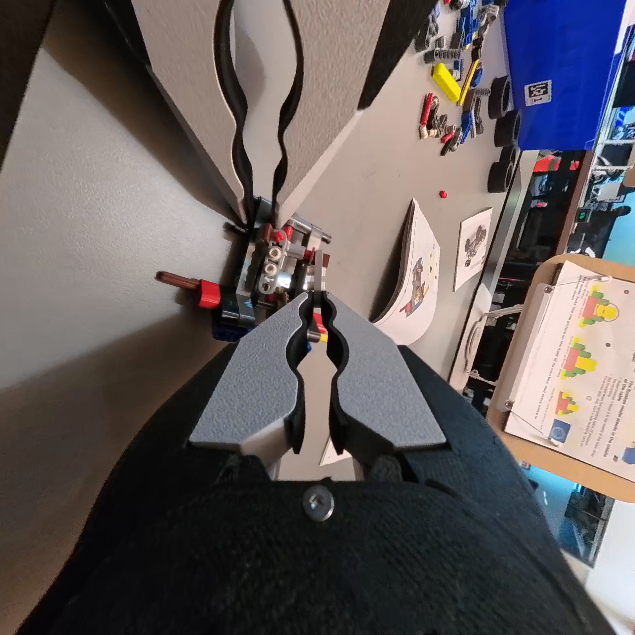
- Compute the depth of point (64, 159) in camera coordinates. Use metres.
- 0.086 metres
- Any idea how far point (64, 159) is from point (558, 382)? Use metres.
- 0.581 metres
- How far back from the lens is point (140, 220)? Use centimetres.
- 10.4 centimetres
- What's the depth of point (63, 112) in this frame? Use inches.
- 3.3 inches
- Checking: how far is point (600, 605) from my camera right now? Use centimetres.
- 432.8 centimetres
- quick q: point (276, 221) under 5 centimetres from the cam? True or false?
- False
